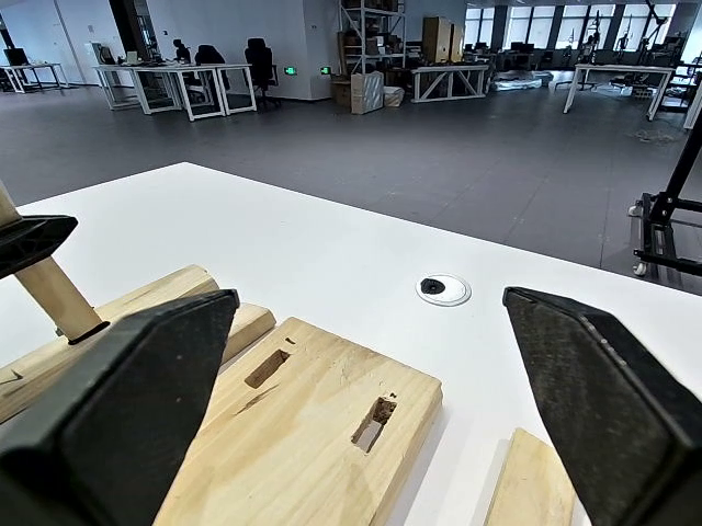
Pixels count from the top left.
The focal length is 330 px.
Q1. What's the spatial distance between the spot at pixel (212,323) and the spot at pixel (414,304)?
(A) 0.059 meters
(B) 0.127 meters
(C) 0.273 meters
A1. C

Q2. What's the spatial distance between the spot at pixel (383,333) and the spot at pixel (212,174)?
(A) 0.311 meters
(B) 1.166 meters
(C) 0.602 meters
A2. C

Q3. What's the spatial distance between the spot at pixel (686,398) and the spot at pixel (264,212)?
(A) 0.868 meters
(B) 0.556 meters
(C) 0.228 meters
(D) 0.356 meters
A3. B

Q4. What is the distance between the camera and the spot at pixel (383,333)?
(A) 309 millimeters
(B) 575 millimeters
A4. A

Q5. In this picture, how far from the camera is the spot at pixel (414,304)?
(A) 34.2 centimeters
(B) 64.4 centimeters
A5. A

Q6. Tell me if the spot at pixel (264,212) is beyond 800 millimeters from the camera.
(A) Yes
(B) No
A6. B

